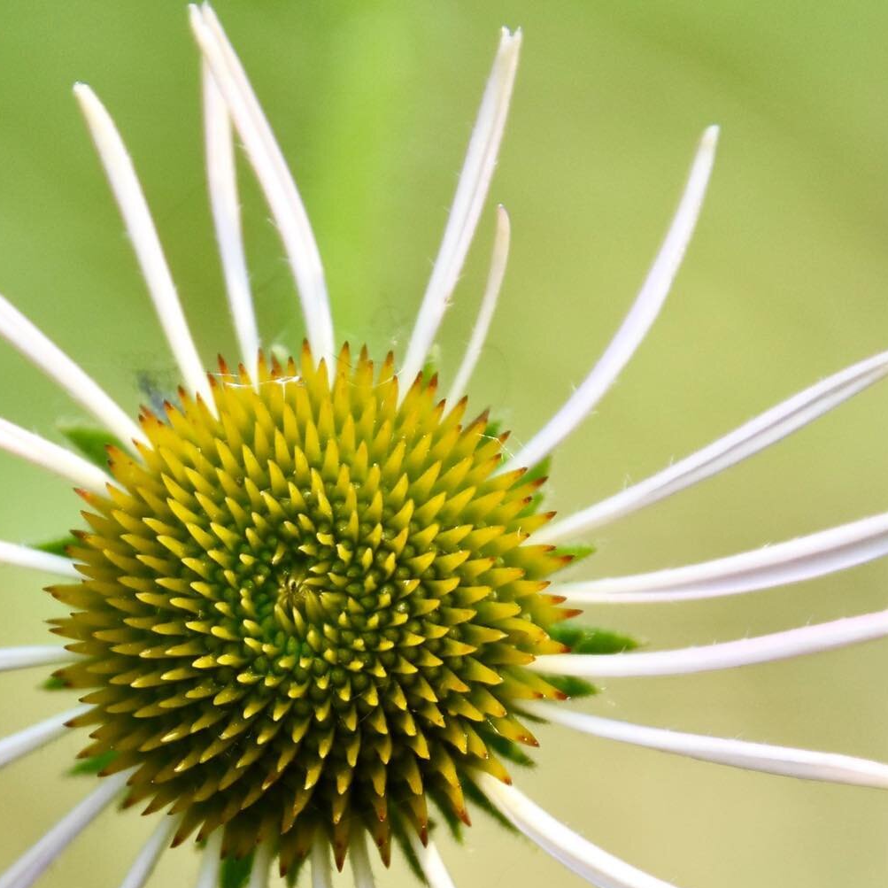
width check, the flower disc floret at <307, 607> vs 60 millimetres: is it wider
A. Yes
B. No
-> B
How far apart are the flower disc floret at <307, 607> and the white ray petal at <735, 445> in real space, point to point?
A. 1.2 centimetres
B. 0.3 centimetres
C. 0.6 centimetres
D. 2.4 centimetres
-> D
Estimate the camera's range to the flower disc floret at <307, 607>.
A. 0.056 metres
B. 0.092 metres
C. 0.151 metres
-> B
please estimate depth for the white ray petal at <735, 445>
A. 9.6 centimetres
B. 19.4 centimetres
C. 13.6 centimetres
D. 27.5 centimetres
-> A
